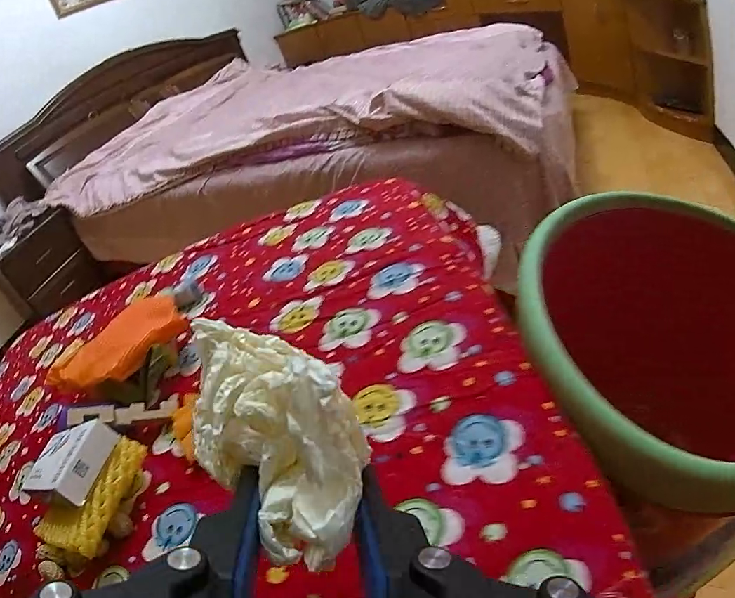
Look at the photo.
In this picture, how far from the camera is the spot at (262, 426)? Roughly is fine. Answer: approx. 96 mm
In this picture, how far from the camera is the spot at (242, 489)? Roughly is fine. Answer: approx. 91 mm
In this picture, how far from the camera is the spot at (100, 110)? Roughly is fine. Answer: approx. 1940 mm
